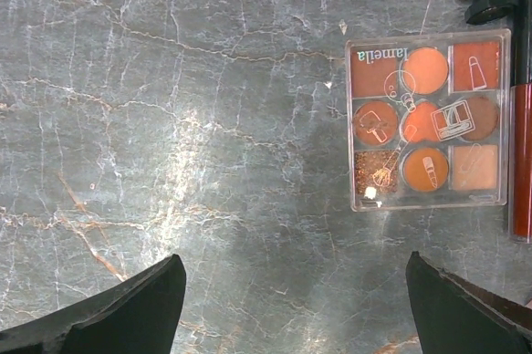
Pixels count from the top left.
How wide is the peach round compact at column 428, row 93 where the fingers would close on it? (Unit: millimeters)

67 mm.

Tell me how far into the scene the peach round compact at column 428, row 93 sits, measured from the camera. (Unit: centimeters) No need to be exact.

16 cm.

